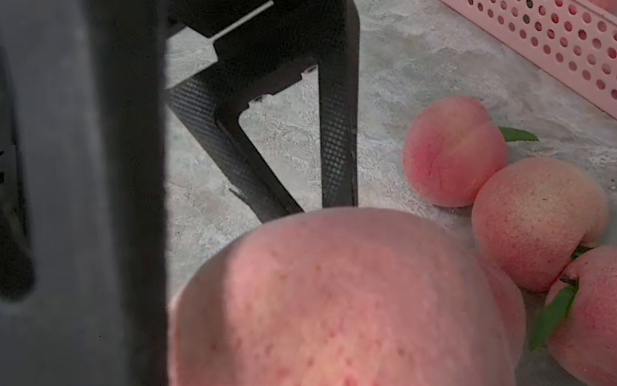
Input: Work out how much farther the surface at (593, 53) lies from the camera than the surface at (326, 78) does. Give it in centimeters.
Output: 24.8
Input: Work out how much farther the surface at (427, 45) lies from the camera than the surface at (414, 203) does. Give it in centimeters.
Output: 11.4
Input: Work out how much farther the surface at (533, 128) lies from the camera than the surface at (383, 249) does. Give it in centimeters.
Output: 32.3
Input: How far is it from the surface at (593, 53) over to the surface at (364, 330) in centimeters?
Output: 40.6
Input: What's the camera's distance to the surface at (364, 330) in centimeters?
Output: 7.4
